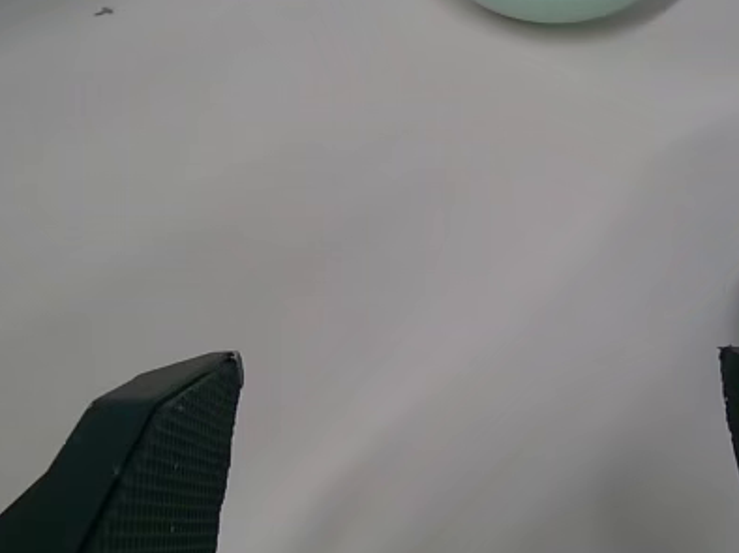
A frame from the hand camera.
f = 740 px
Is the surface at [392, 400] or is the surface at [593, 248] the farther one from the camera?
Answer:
the surface at [593, 248]
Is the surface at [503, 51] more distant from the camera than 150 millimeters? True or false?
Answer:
true
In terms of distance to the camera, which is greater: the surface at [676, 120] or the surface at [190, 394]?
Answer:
the surface at [676, 120]
